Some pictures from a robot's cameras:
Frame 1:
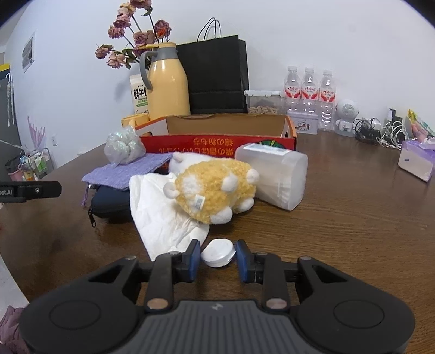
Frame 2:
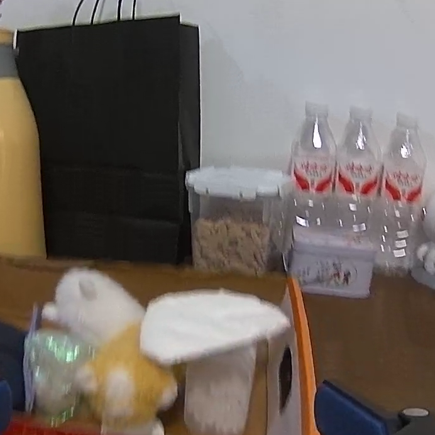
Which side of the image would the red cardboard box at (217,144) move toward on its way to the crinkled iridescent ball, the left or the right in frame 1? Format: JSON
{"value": "left"}

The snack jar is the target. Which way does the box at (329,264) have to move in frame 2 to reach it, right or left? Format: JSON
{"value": "left"}

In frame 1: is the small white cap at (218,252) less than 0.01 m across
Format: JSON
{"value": false}

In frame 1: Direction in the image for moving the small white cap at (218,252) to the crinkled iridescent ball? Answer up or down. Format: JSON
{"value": "up"}

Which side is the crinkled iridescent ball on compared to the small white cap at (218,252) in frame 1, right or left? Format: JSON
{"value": "left"}

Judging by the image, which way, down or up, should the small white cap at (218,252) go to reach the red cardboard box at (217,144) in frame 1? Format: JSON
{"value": "up"}

